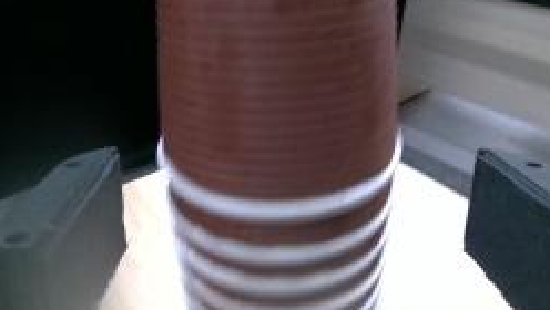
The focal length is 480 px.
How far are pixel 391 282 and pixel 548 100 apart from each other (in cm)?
128.4

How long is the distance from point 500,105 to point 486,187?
1691 mm

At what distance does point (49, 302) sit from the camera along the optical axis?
0.219 ft

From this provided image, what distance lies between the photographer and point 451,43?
1692mm

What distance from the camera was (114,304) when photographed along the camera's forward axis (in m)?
0.46

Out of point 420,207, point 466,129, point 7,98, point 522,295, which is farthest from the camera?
point 466,129

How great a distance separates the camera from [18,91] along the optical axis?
0.83 meters

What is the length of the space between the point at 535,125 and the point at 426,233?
1225mm

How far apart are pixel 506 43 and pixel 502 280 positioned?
1649 mm

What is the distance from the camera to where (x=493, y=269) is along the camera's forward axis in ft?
0.31

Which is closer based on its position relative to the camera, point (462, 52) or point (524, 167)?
point (524, 167)

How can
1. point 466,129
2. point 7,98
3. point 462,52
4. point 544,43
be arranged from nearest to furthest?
point 7,98 < point 544,43 < point 462,52 < point 466,129

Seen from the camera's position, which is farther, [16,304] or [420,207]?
[420,207]

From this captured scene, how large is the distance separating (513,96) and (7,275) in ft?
5.67

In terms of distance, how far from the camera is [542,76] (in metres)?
1.49

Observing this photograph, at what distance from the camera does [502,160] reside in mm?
93

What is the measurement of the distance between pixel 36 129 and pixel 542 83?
1.41 m

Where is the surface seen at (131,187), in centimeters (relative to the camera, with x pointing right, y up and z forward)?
(-18.7, -4.2, 62.0)

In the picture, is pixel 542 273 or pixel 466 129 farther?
pixel 466 129

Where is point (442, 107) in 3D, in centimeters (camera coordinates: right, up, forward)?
(70.2, 20.2, 206.1)

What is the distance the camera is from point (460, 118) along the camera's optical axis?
1.98 meters

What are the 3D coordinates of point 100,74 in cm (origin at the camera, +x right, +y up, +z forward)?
(-33.4, 15.5, 90.2)

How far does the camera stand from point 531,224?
0.273 feet
